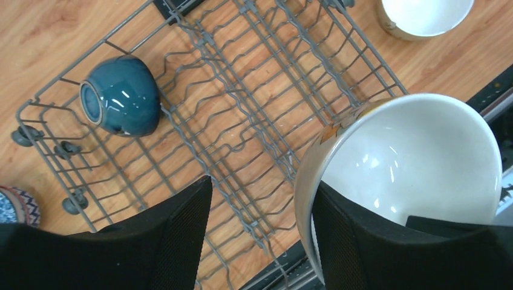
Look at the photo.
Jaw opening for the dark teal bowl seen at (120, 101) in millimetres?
approx. 112 millimeters
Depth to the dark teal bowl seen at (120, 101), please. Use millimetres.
approx. 341 millimeters
